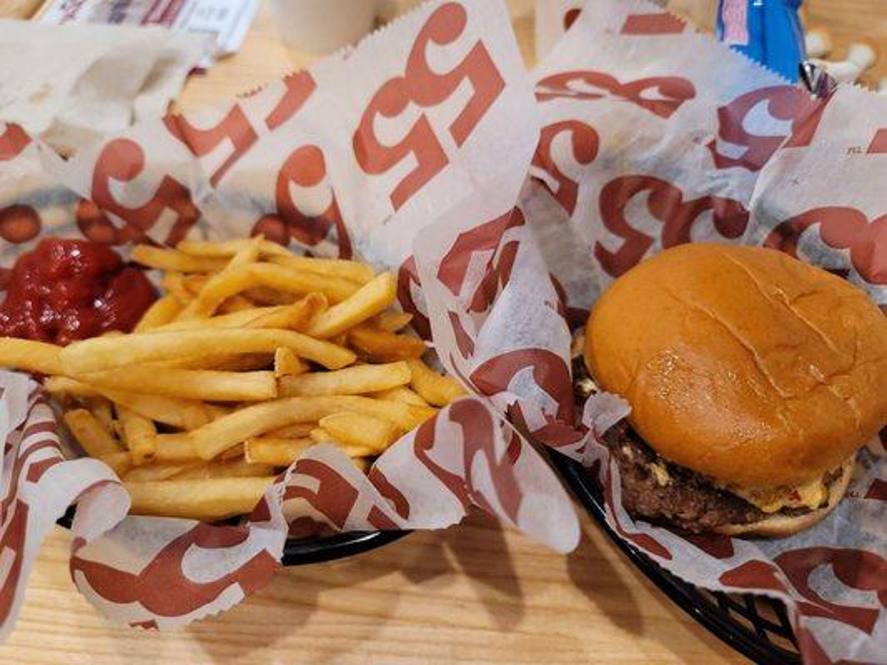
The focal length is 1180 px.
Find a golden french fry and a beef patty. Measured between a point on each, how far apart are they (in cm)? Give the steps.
Golden french fry: at (195, 348), depth: about 39.8 cm
Beef patty: at (666, 481), depth: about 40.0 cm
Difference in the image plane: about 16.5 cm
Depth difference = 40.0 - 39.8 = 0.2 cm
Total distance = sqrt(difference in the image plane^2 + depth difference^2) = sqrt(16.5^2 + 0.2^2) = 16.5 cm
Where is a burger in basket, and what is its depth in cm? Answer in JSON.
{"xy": [739, 386], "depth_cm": 39.3}
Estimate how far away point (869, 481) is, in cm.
42.9
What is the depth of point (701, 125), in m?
0.461
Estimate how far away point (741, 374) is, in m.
0.394
